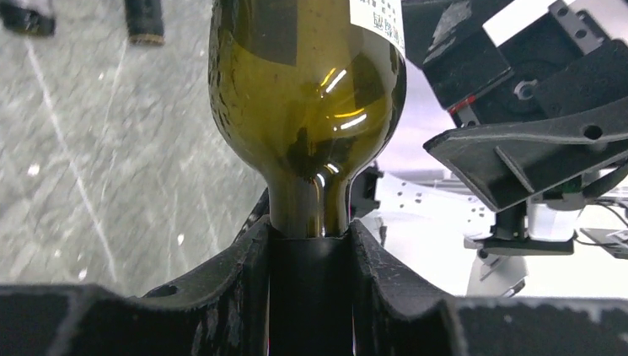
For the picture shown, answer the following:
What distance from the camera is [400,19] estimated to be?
12.5 cm

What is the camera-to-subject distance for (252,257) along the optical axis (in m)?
0.097

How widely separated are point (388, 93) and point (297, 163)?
0.037 metres

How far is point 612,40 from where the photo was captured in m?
0.190

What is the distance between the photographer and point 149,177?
14.63 inches

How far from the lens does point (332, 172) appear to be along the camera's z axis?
11.5cm

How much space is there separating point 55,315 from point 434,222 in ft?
1.771

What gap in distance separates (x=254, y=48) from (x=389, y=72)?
0.138 ft

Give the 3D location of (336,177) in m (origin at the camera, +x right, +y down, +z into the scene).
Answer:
(0.007, 0.000, 0.117)

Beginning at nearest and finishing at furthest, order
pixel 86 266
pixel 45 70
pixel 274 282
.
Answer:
pixel 274 282, pixel 45 70, pixel 86 266

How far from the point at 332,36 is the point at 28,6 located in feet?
0.756

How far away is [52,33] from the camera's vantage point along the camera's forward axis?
9.84 inches

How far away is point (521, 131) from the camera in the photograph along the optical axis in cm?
16.6

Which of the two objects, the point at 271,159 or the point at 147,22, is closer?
the point at 271,159

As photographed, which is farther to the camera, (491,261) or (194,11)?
(491,261)

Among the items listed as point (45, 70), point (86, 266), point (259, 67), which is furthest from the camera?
point (86, 266)

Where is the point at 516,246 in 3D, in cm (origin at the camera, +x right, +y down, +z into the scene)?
(29.9, 10.1, 52.1)

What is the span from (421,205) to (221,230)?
285 millimetres

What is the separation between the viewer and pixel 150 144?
0.373 meters

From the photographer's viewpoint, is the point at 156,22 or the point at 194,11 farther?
the point at 194,11

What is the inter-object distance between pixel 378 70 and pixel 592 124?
5.08 inches

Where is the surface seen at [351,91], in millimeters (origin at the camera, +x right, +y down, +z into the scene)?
(11, -26, 108)

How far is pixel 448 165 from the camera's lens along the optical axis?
178mm
